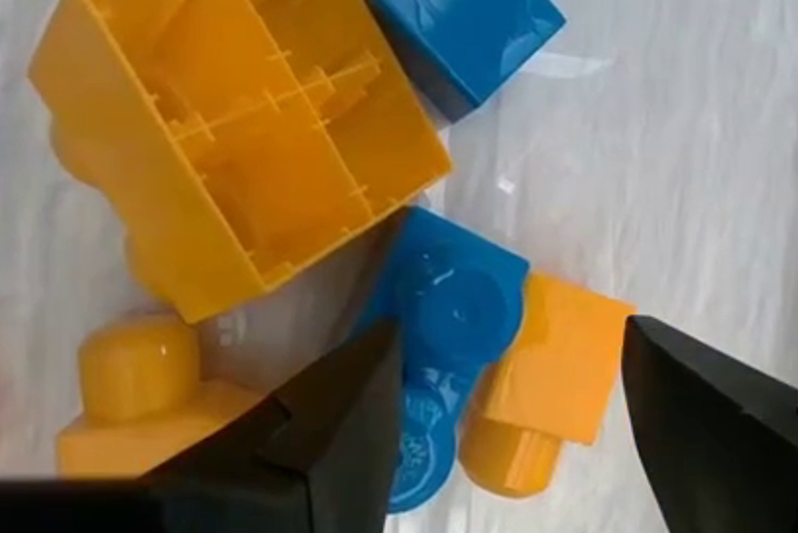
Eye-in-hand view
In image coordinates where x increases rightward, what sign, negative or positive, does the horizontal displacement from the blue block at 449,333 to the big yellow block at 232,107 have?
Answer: Negative
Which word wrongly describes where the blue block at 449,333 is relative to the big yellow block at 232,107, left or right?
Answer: Left
